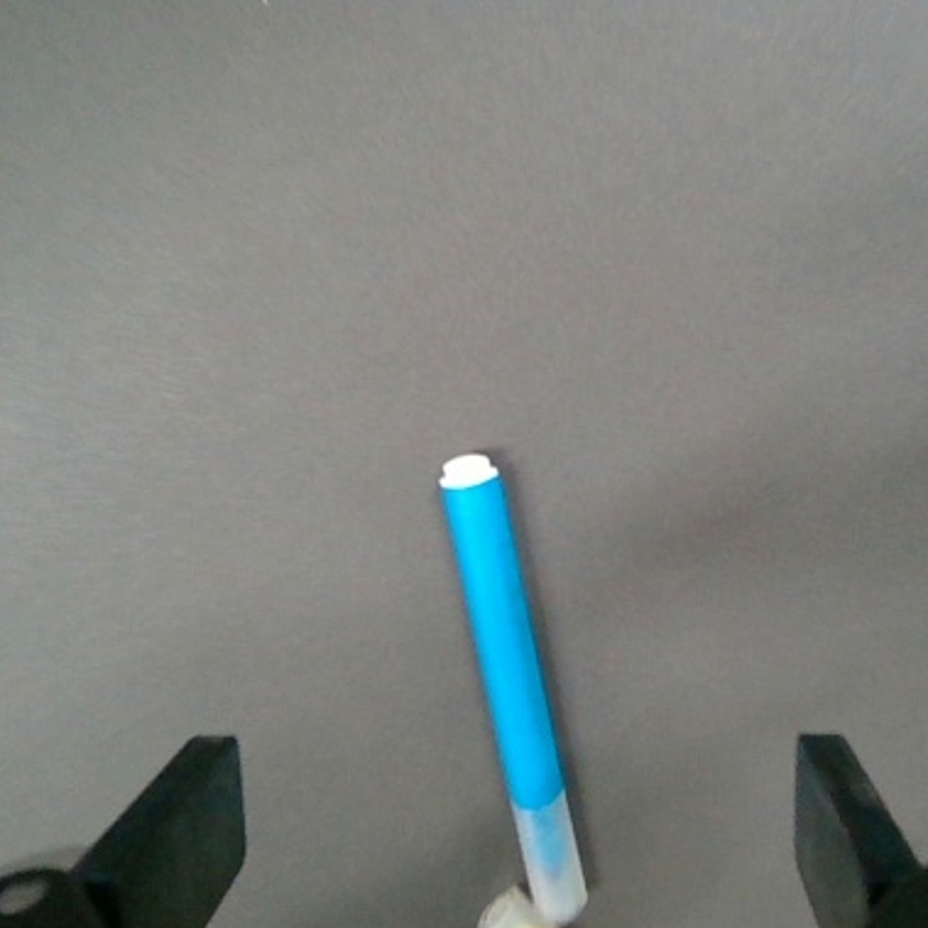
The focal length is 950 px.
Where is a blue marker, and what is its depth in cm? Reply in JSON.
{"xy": [471, 481], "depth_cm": 24.8}
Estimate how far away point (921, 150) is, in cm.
24.3
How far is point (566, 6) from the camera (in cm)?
23.8
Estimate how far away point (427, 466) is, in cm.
25.7
